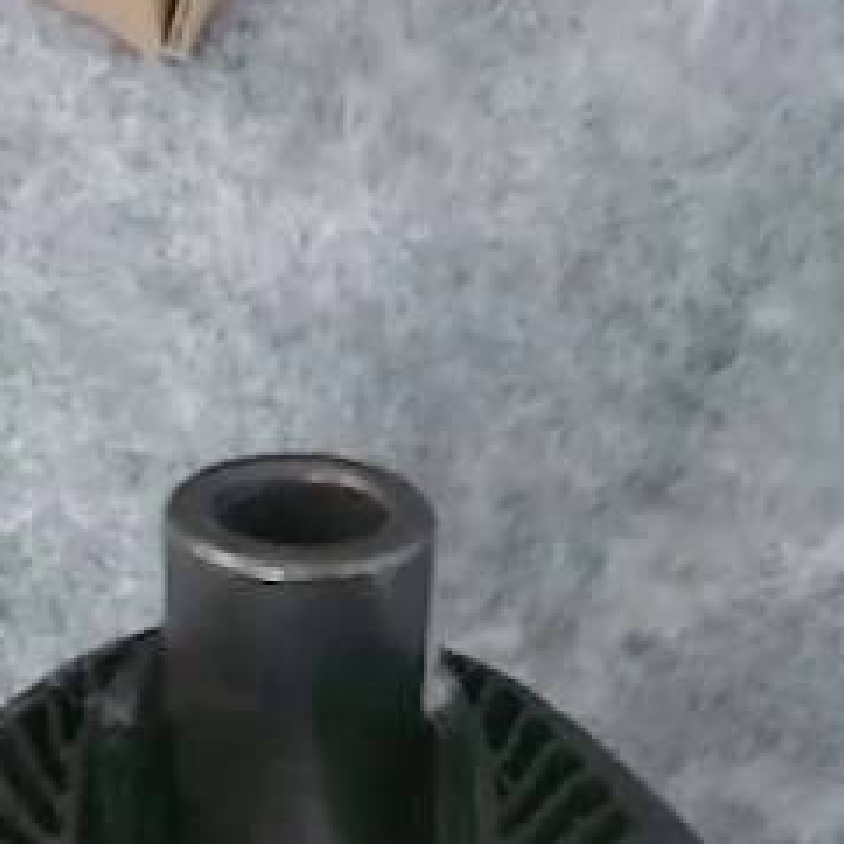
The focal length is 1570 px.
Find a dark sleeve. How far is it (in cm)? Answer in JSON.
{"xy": [292, 621], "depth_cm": 10.9}
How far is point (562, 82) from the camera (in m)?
0.152
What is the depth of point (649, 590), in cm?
15.0
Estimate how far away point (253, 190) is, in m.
0.149
